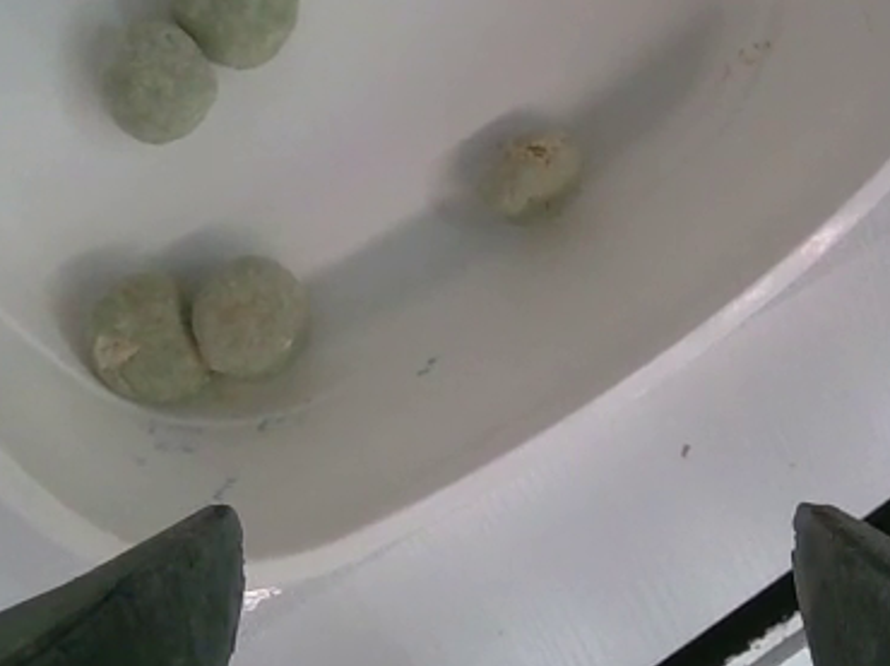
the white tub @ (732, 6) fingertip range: 22.0 cm.
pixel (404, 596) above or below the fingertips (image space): Below.
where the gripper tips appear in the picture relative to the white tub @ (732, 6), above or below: Below.
